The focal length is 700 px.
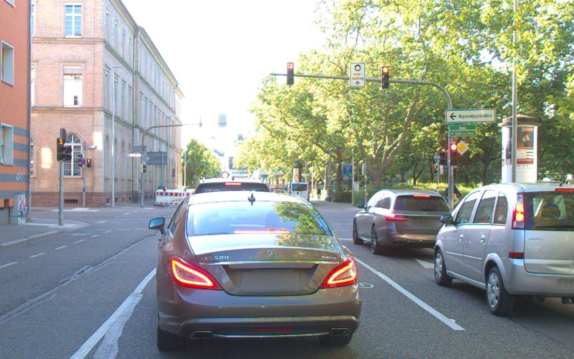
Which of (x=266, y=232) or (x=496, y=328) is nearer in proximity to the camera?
(x=266, y=232)

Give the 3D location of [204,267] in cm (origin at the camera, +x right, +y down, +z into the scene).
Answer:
(-67, 68, 562)

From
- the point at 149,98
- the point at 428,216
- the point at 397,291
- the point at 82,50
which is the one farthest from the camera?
the point at 149,98

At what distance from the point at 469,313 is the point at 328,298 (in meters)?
3.67

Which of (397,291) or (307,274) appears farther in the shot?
(397,291)

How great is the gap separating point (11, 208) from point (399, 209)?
15.9 meters

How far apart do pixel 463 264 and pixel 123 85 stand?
44.7 m

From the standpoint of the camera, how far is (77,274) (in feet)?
39.4

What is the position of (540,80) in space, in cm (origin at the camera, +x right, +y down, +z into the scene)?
(1730, -644, 4838)

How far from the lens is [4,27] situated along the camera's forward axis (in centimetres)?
2401

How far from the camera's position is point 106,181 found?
44.8 m

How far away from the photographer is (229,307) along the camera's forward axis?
18.1ft

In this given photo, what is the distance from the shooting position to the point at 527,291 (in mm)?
8248

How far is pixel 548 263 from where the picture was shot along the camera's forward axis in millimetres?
8234

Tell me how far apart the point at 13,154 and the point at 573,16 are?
62.4 feet

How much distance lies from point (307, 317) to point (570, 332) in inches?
143

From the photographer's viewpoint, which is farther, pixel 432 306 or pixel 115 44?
pixel 115 44

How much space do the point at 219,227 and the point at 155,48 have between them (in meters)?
59.6

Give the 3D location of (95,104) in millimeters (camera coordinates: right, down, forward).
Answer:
(-12142, -4560, 43644)

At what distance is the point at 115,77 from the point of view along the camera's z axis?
48016 millimetres

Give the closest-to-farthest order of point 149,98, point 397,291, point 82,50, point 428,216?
point 397,291
point 428,216
point 82,50
point 149,98

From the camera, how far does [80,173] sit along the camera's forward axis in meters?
44.1

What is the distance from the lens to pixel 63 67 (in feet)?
143
